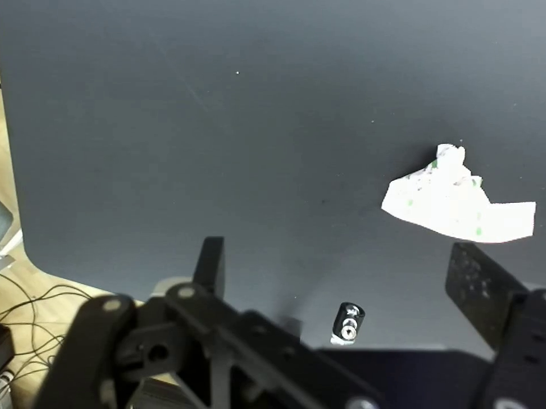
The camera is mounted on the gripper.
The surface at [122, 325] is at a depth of 10 centimeters.
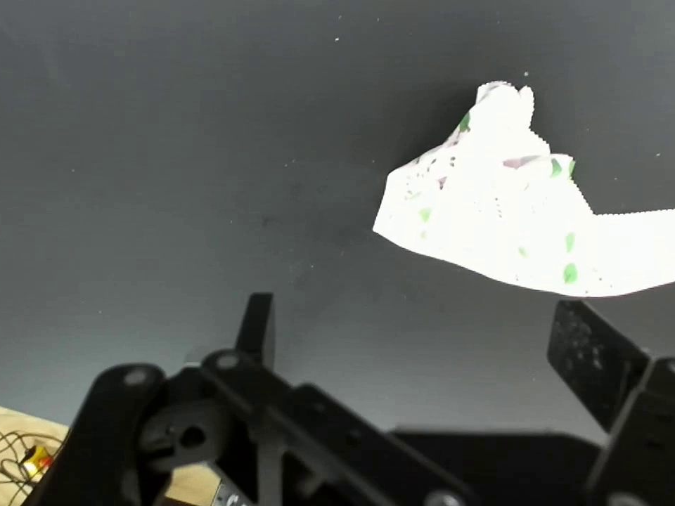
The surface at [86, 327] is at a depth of 51 centimeters.
